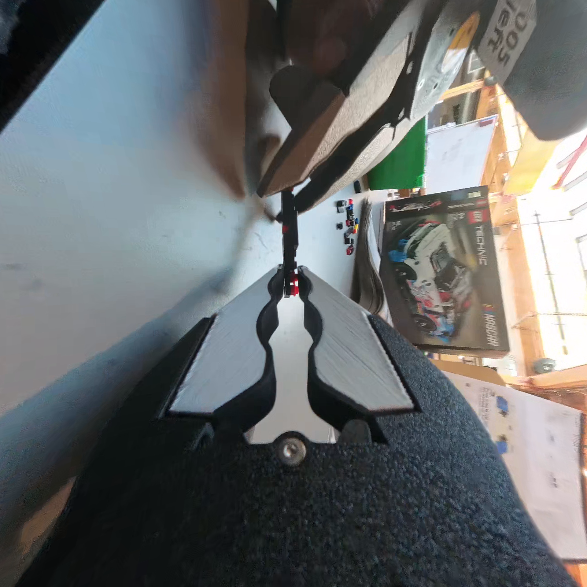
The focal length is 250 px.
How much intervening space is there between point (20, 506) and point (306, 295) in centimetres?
11.3

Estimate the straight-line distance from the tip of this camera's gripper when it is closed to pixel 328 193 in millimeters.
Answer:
63

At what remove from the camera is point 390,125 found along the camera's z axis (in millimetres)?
166

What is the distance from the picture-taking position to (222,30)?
0.13m

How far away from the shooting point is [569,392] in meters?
4.23

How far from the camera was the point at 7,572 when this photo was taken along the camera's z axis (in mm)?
61

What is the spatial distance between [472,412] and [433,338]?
56.8 centimetres

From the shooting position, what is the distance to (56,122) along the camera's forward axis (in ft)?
0.23

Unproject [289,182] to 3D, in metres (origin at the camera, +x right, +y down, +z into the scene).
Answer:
(-0.002, -0.064, 0.141)

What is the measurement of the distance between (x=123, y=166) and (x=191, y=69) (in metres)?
0.06

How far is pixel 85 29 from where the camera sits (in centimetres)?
7.6

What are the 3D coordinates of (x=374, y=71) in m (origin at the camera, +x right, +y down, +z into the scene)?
(0.039, -0.107, 0.119)

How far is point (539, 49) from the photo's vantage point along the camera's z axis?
4.80 inches

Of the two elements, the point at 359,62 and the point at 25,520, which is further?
the point at 359,62

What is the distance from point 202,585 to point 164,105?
14.1 centimetres

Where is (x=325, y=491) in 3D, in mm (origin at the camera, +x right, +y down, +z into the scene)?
(6, 37, 46)

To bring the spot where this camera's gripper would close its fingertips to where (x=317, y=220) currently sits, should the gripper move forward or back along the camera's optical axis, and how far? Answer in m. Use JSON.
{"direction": "forward", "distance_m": 0.101}

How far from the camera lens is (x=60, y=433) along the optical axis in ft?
0.23

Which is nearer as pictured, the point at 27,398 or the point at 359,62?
the point at 27,398

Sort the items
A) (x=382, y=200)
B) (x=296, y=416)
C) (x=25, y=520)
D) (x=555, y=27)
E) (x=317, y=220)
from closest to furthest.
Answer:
1. (x=25, y=520)
2. (x=555, y=27)
3. (x=296, y=416)
4. (x=317, y=220)
5. (x=382, y=200)

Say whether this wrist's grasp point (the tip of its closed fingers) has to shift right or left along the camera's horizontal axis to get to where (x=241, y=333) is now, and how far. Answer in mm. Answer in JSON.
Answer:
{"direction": "left", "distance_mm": 18}

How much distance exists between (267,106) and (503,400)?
0.65m

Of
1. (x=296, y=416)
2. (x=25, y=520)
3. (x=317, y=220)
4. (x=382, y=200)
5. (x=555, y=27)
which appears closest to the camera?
(x=25, y=520)

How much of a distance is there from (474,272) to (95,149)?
0.71 m

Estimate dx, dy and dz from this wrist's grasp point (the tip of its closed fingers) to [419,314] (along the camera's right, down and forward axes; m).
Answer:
(0.306, 0.064, 0.443)

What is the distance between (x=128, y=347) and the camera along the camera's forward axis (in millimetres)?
88
